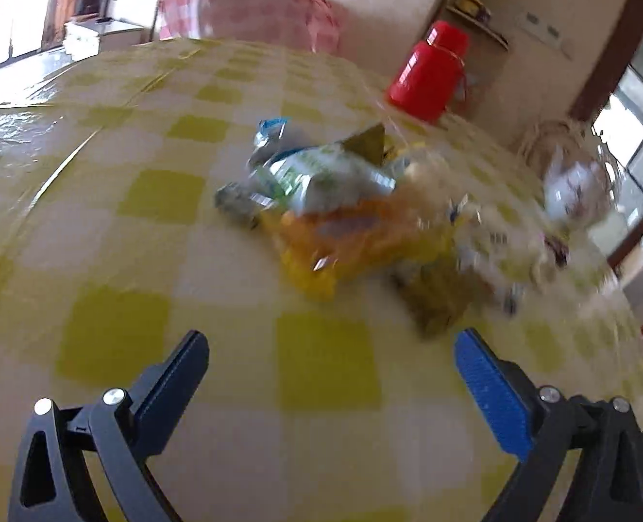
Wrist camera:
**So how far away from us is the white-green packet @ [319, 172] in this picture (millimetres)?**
About 152 mm

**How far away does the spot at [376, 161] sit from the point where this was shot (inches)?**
About 9.7 in

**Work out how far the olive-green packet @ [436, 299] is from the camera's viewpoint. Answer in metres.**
About 0.189 m

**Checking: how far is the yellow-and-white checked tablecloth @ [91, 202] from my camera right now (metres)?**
About 0.162 m

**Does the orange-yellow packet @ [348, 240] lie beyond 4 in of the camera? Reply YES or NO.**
YES

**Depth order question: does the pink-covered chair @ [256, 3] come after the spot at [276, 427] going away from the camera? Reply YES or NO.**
YES

